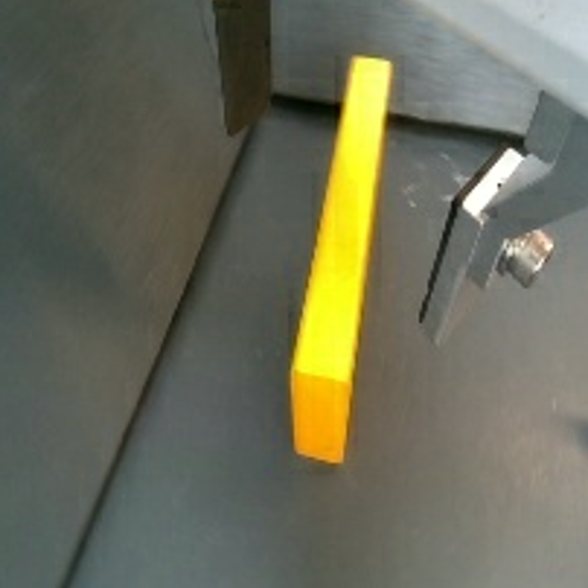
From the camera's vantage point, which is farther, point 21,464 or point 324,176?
point 324,176

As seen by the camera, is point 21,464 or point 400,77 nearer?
point 21,464

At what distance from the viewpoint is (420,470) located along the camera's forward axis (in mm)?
191

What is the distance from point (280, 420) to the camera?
0.204m

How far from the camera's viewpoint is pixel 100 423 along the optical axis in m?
0.188

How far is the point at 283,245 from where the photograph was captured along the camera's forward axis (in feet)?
0.828

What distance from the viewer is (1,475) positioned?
160 millimetres

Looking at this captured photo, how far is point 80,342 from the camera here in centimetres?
18.8

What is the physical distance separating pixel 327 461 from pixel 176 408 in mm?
71

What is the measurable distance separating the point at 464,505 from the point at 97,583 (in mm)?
146

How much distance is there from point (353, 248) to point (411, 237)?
0.280ft

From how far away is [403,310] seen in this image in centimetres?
23.0

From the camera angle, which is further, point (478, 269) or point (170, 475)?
point (170, 475)

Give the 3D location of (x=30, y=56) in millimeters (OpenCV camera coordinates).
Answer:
(-113, -76, 195)

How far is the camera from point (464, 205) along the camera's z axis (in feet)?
0.341

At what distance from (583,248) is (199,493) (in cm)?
22.1

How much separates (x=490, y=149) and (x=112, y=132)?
8.74 inches

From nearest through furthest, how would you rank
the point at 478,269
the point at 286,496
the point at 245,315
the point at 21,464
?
the point at 478,269
the point at 21,464
the point at 286,496
the point at 245,315

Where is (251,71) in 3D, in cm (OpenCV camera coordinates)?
(-1.5, -6.1, 16.5)

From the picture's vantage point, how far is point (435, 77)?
11.12 inches

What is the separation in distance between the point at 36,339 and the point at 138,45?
0.128m

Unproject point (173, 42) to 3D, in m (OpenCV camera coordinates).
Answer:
(-0.068, -0.106, 0.255)

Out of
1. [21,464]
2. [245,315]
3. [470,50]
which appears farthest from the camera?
[470,50]
